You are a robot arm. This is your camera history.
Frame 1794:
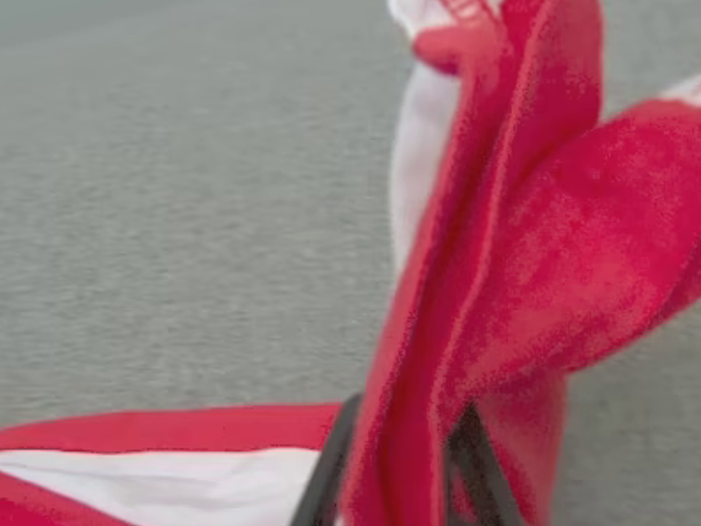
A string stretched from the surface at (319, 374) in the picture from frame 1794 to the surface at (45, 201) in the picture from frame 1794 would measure 6.5 inches.
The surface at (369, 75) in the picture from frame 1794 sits 12.6 inches from the camera.
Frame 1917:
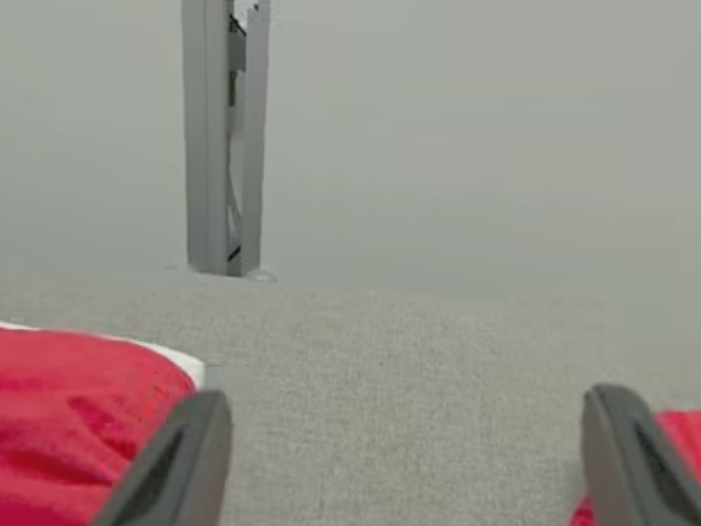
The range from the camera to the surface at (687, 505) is 3.4 inches.
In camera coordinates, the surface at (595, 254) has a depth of 31.3 inches.
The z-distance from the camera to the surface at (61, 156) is 30.7 inches.
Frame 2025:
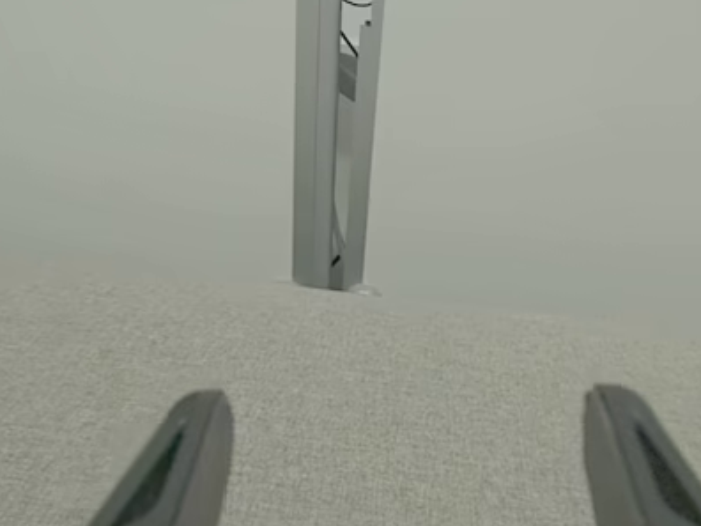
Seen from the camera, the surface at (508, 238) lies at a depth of 30.9 inches.
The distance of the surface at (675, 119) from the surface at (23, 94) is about 21.7 inches.
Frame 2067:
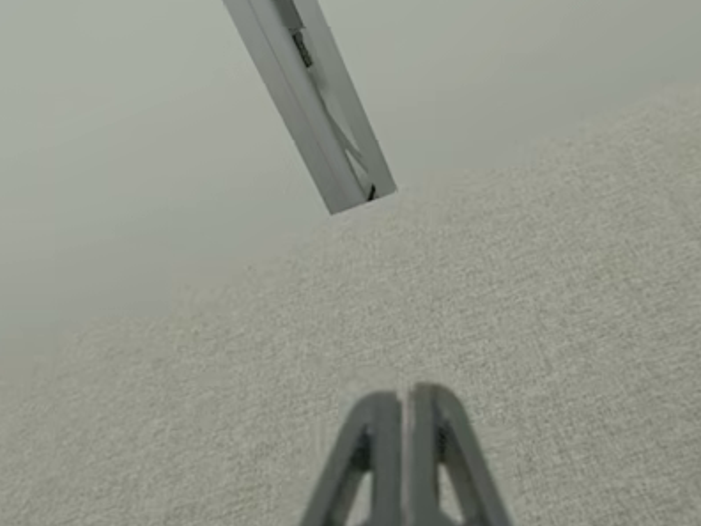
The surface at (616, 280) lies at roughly 12.0 inches from the camera.
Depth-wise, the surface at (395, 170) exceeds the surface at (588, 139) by 13.8 inches.
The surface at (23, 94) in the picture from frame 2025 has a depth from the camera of 30.6 inches.
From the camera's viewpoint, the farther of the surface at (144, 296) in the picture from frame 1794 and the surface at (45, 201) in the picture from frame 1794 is the surface at (45, 201) in the picture from frame 1794.
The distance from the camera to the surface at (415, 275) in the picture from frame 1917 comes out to 32.0 inches.
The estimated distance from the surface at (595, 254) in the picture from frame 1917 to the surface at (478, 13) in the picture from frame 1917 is 9.4 inches.
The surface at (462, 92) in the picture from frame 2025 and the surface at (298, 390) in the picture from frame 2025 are 17.2 inches apart.
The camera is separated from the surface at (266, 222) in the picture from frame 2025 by 31.5 inches.
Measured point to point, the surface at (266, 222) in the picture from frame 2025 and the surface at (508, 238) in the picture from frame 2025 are 8.6 inches apart.
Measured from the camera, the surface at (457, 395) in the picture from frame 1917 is 15.3 inches away.
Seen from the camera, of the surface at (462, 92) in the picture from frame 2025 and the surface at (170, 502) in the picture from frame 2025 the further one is the surface at (462, 92) in the picture from frame 2025.
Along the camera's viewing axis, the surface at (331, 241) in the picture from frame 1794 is 10.9 inches out.
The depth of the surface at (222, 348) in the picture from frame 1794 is 10.6 inches.
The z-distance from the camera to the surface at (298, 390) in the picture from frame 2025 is 14.7 inches.
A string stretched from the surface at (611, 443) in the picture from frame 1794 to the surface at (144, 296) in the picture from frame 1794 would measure 6.5 inches.
